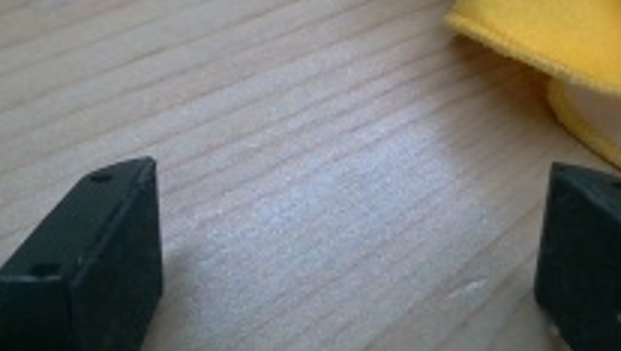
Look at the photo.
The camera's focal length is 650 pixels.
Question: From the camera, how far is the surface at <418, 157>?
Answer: I'd say 12.0 cm.

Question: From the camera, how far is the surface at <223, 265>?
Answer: I'd say 10.9 cm.

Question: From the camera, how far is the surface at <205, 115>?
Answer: I'd say 12.3 cm.

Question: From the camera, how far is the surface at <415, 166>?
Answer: I'd say 11.9 cm.

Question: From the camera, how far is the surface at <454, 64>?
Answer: I'd say 13.1 cm.

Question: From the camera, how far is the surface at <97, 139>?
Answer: I'd say 12.0 cm.

